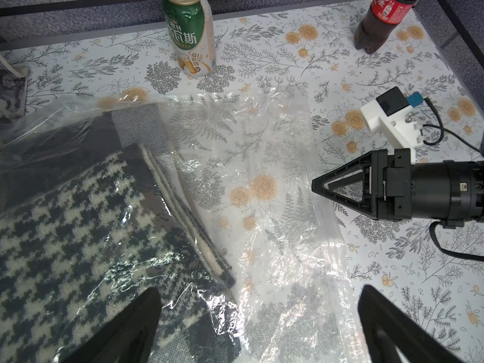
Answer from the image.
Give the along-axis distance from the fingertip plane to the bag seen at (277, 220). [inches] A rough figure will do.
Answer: 7 in
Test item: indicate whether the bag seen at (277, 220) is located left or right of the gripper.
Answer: right
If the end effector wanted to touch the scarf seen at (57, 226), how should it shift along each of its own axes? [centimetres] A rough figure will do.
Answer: 18 cm to the left / 3 cm down / 8 cm forward
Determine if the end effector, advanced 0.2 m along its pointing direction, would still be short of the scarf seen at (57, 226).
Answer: no
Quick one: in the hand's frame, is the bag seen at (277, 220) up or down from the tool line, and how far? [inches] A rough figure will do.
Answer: 4 in down
